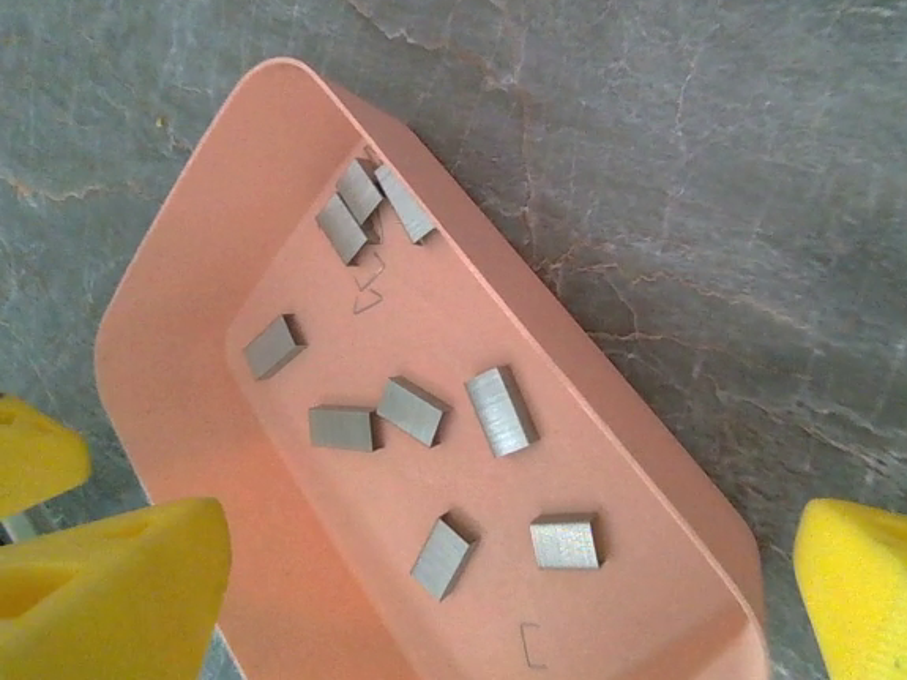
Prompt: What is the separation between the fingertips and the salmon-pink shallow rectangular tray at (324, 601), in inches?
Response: 5 inches in a straight line.

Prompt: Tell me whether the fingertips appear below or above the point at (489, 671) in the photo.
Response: The fingertips appear above the point at (489, 671) in the photo.

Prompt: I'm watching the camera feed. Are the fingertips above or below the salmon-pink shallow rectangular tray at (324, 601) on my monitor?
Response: In the picture, the fingertips are above the salmon-pink shallow rectangular tray at (324, 601).

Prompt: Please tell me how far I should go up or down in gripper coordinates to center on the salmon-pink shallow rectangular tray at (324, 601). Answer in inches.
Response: Move 4 inches down.

